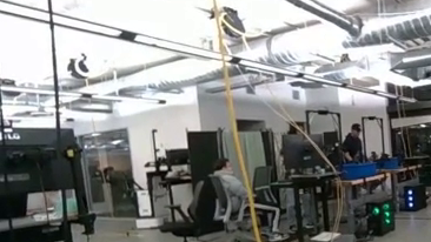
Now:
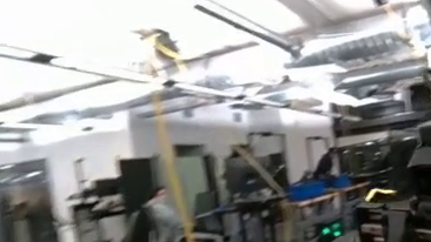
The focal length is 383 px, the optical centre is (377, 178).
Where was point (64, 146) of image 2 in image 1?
[142, 117]
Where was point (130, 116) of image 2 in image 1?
[198, 91]
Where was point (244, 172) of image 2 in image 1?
[300, 148]
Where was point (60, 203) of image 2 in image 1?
[138, 170]
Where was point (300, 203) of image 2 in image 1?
[353, 182]
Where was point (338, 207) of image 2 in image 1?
[389, 188]
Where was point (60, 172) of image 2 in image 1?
[138, 141]
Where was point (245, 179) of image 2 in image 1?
[301, 155]
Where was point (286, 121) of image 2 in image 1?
[343, 100]
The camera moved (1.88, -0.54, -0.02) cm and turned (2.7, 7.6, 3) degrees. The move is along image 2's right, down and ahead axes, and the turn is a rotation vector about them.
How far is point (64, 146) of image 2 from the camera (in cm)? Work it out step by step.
Same point in image 1: (142, 117)
Lens distortion: too large to triangulate
Estimated depth ≈ 511.9 cm
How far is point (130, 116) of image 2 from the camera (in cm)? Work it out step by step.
Same point in image 1: (198, 91)
Lens distortion: small
Corrected for the turn = (198, 91) rotated by (-2.7, -7.6, -3) degrees = (129, 115)
Disparity in x = 129 - 130 = -1 px, too small to triangulate
Estimated depth ≈ 535.6 cm
